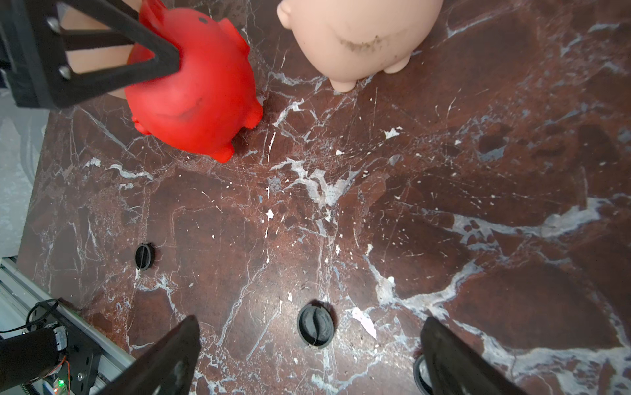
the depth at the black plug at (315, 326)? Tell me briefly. 21.0 centimetres.
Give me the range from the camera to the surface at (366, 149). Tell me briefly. Roughly 20.9 centimetres from the viewpoint.
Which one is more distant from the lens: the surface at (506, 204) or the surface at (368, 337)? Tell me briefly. The surface at (368, 337).
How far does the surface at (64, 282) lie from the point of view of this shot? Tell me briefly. About 38.8 centimetres from the camera.
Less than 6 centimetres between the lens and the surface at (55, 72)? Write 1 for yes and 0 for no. 0
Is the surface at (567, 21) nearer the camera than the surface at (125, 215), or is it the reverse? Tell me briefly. The closer one is the surface at (567, 21).
